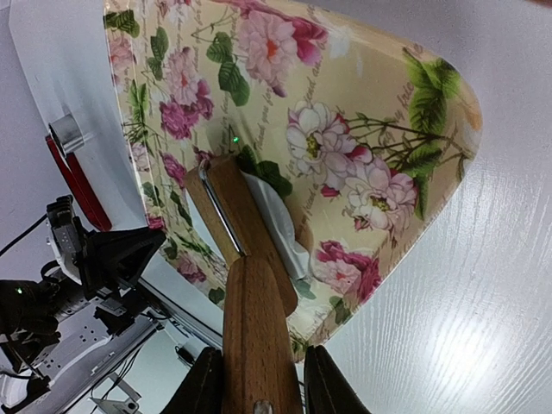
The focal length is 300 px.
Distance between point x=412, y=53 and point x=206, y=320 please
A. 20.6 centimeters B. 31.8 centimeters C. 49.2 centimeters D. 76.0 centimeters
C

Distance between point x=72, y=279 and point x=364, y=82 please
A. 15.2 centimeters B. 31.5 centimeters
B

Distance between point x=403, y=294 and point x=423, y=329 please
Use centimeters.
3.1 centimeters

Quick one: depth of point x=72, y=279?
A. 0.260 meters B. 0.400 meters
A

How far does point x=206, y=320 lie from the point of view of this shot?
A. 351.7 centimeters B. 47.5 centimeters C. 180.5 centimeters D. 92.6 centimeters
B

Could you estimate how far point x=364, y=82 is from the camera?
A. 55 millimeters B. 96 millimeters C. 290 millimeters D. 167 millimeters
B

